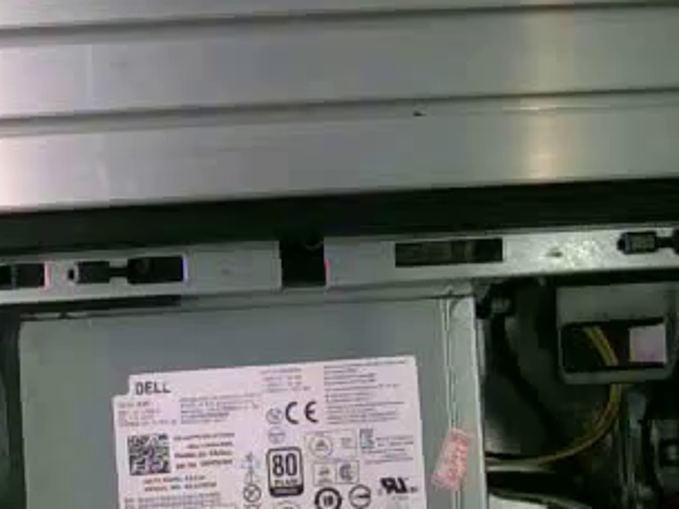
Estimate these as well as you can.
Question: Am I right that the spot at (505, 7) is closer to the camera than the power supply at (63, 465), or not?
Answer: no

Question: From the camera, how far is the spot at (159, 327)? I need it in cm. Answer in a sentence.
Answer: I'd say 22.0 cm.

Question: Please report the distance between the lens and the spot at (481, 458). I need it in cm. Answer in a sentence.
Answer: I'd say 22.6 cm.

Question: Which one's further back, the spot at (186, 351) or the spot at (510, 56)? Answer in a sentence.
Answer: That's the spot at (510, 56).

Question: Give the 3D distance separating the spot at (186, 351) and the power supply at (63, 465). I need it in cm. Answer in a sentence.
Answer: That's roughly 4.2 cm.

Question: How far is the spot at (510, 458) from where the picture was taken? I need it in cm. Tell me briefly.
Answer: Around 37.9 cm.

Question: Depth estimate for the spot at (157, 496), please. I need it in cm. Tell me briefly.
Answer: Somewhere near 21.5 cm.

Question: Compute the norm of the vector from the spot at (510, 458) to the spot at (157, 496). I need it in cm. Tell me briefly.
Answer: Close to 20.4 cm.

